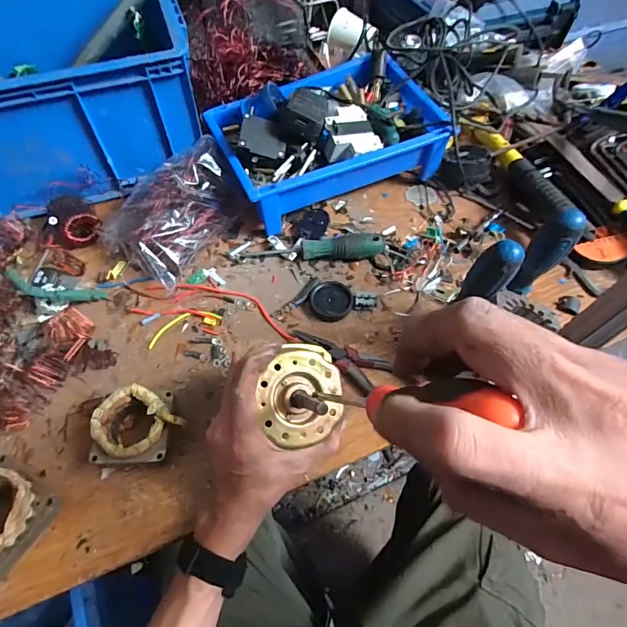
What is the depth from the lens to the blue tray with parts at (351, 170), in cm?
60.3
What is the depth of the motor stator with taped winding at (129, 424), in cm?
41.7
